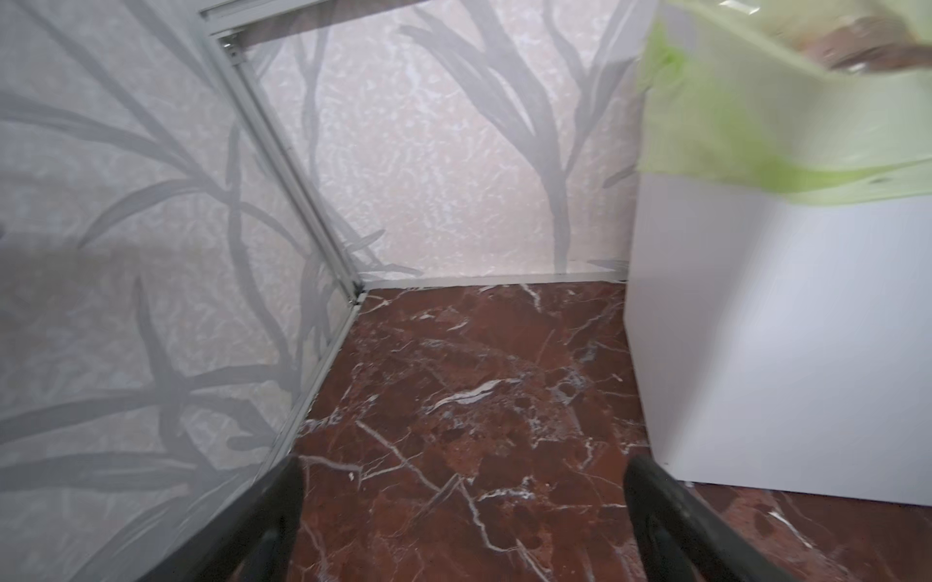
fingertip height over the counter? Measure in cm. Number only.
26.3
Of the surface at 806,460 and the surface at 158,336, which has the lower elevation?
surface at 806,460
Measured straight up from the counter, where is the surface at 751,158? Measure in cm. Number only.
28.6
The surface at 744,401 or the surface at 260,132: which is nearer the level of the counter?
surface at 744,401
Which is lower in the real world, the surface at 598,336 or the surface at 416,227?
surface at 598,336
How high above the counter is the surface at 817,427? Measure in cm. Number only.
10.0
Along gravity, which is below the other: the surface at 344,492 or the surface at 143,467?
surface at 344,492
